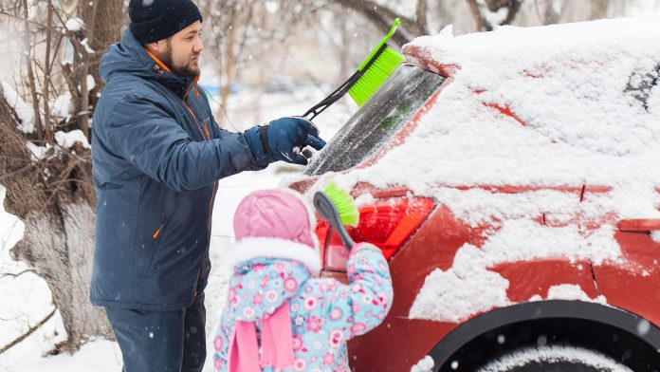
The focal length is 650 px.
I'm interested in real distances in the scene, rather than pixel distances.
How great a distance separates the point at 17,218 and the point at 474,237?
3124mm

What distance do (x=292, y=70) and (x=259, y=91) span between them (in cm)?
90

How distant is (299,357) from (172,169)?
2.55ft

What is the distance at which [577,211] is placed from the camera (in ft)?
7.04

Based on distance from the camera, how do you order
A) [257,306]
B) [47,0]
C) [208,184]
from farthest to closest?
1. [47,0]
2. [208,184]
3. [257,306]

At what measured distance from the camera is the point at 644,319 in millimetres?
2111

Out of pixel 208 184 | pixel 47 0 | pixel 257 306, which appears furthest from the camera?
pixel 47 0

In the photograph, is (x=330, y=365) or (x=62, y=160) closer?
(x=330, y=365)

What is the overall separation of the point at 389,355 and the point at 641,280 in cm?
86

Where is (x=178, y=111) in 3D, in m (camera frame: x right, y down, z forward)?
(-0.60, -0.30, 2.59)

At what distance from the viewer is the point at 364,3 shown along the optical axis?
22.6 feet

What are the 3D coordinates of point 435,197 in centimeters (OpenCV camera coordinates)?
(36, 4, 220)

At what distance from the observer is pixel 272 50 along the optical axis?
44.6ft

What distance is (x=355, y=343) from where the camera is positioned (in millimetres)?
2271

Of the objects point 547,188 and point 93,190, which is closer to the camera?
point 547,188

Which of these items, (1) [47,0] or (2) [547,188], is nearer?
(2) [547,188]

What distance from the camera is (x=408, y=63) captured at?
2807 mm

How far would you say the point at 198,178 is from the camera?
2264 millimetres

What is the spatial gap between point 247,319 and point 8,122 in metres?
2.62

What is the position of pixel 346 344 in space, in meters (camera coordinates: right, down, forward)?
(0.06, 0.55, 2.27)

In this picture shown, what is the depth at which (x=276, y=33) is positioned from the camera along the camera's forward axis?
11.4 meters

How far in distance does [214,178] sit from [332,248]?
19.2 inches

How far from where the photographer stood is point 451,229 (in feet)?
7.11
